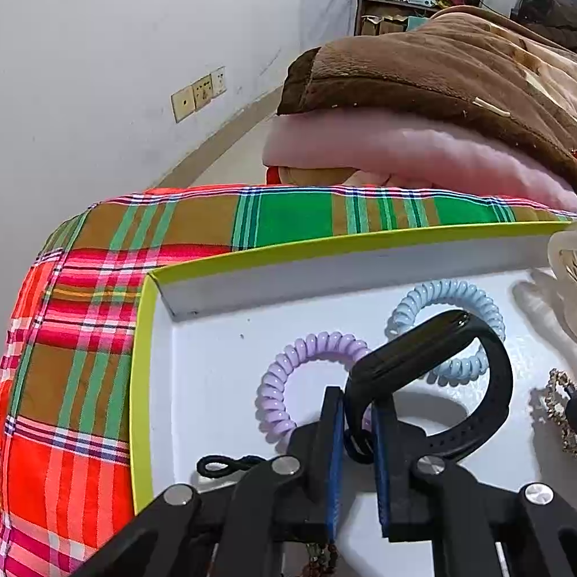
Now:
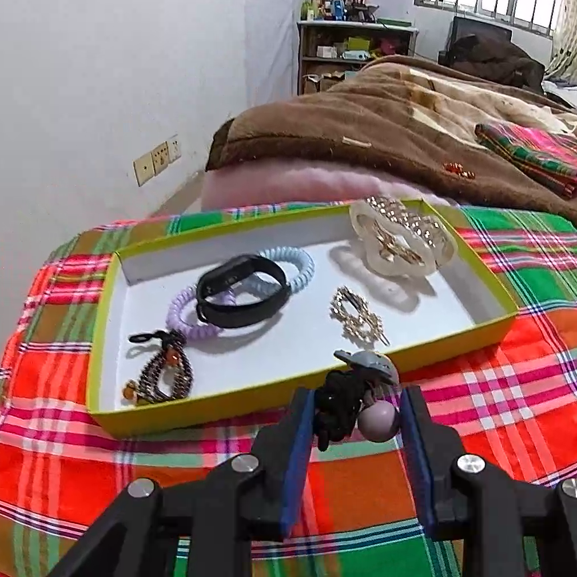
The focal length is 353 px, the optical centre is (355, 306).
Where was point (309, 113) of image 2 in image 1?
[421, 56]
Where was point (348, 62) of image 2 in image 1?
[413, 6]
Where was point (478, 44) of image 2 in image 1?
[553, 9]
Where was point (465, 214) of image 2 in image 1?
out of view
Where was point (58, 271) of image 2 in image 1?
[55, 278]
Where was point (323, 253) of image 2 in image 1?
[504, 294]
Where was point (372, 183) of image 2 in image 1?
[511, 166]
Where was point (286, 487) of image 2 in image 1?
on the gripper
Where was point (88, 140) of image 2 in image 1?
[118, 72]
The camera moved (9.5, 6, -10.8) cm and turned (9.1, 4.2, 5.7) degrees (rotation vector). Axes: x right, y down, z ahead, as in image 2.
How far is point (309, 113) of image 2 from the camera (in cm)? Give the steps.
In image 1: (421, 56)
Lens distortion: too large to triangulate
Estimated depth ≈ 47.8 cm
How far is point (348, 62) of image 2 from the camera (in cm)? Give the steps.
In image 1: (413, 6)
Lens distortion: too large to triangulate
Estimated depth ≈ 181.9 cm
